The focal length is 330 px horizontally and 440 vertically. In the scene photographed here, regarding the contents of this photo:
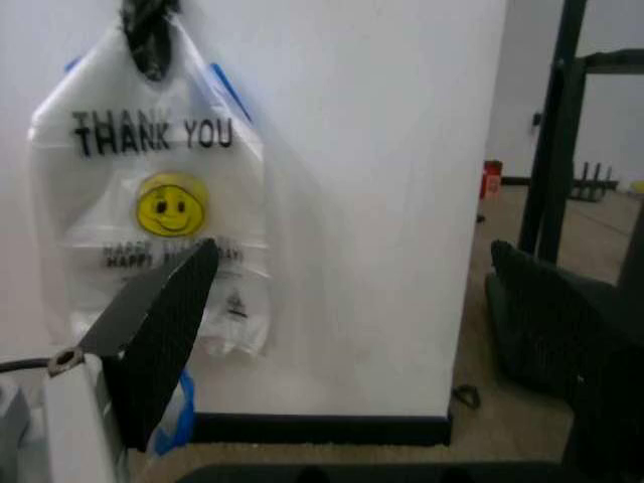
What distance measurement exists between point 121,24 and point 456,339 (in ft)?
2.149

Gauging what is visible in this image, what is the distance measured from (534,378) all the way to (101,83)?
3.126 feet

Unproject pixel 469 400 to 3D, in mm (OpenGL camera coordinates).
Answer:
(352, -272, -747)

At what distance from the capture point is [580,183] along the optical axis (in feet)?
7.841

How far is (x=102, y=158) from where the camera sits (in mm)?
467

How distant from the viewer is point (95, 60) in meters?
0.436

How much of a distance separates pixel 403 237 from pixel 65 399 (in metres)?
0.528

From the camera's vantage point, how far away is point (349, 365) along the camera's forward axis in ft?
2.003

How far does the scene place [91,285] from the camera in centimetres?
49.8

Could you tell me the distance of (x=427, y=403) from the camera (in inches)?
24.94

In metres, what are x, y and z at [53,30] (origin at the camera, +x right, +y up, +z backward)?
(-0.380, 0.231, -0.466)

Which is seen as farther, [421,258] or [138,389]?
[421,258]

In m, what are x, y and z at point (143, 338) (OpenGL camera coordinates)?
(-0.041, -0.017, -0.076)

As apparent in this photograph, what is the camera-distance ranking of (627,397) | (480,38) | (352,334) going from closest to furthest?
1. (627,397)
2. (480,38)
3. (352,334)

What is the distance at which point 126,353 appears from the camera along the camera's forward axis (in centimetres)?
7.0

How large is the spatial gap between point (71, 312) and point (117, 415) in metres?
0.541

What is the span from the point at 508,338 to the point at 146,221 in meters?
0.853

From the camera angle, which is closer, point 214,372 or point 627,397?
point 627,397

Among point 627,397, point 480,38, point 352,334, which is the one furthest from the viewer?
point 352,334

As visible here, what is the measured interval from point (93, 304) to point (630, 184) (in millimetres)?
3313

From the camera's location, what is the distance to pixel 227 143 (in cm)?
43.2

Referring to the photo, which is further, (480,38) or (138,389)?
(480,38)

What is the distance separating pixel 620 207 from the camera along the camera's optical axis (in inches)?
86.51
